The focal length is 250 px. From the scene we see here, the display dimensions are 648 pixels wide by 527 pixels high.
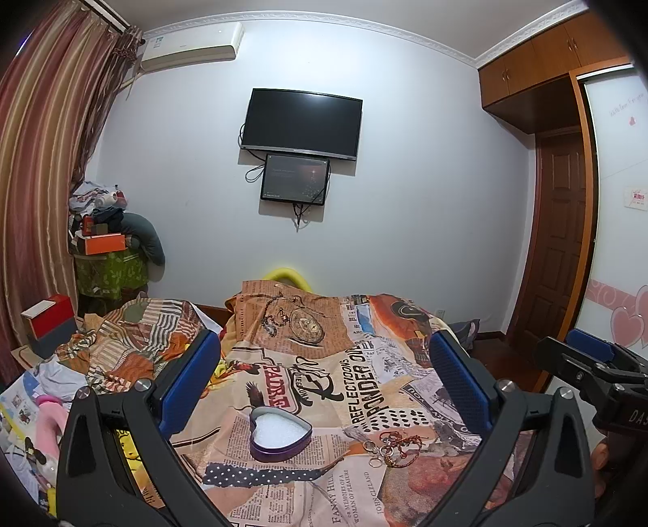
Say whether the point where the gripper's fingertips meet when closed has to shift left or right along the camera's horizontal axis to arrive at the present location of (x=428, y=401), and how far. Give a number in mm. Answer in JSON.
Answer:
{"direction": "right", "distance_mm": 205}

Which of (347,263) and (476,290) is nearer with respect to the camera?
(347,263)

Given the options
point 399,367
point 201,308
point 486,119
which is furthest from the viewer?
point 486,119

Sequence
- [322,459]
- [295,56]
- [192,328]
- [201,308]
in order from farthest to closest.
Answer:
1. [295,56]
2. [201,308]
3. [192,328]
4. [322,459]

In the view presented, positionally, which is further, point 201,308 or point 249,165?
point 249,165

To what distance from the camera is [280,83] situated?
4.510 ft

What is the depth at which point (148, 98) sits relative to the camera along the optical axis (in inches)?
49.97

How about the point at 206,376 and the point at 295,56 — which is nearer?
the point at 206,376

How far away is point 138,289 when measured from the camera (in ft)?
4.621

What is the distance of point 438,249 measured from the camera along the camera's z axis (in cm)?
172.2

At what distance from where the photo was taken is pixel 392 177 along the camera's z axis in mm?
1584

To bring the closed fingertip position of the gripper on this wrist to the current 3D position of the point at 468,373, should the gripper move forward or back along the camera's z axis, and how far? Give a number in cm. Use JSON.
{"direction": "back", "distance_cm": 5.4}

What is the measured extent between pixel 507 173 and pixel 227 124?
2270mm

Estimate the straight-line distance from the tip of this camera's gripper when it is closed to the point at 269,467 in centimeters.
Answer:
29.8

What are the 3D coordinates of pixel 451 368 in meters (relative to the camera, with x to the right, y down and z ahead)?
(0.053, 0.045, 0.088)

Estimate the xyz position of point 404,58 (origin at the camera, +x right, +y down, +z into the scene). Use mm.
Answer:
(621, -1583, 1382)

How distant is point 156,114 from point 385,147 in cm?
173.2

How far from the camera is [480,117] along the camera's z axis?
1.530 m

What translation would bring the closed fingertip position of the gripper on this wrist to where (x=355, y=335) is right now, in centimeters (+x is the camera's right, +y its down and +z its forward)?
(10.8, 22.3, 71.0)

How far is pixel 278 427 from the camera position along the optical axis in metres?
0.328

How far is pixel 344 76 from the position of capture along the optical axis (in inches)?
55.00

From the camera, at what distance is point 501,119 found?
5.062 ft

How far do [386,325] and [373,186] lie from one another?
101.3 centimetres

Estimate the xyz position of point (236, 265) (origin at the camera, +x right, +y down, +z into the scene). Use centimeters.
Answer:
(-60.0, 2.8, 161.1)

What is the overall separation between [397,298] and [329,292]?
74.5cm

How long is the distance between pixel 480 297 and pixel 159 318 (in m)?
2.305

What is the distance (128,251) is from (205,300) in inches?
26.07
